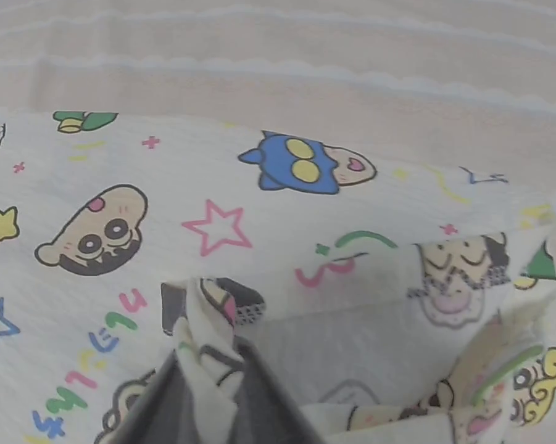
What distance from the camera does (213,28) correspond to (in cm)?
23.4

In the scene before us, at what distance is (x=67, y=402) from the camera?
0.274 feet

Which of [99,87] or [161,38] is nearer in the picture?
[99,87]

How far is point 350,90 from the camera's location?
196 millimetres

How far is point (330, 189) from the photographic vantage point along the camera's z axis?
5.22 inches

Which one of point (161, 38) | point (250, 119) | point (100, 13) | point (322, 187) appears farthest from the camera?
point (100, 13)

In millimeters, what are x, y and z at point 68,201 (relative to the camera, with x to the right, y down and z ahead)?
(-95, -7, 125)

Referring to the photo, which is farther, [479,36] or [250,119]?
[479,36]

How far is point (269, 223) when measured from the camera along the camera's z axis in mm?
123

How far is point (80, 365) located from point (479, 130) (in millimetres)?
233

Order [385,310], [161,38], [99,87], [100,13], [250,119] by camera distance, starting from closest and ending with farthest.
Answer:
1. [385,310]
2. [250,119]
3. [99,87]
4. [161,38]
5. [100,13]

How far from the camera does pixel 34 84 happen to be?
21.8 cm

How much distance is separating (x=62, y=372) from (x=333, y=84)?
0.687 feet

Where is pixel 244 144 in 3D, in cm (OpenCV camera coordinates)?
(-1.5, -3.5, 14.2)

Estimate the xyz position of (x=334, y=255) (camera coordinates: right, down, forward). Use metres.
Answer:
(0.020, 0.012, 0.115)

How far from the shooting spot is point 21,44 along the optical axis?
0.850 ft

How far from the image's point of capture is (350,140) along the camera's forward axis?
7.05 inches

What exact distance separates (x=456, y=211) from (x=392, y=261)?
4.9 cm

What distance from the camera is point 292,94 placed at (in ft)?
0.64

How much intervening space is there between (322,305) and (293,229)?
30 mm

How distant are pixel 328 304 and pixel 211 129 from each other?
9.4 centimetres

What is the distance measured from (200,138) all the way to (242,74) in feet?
0.30
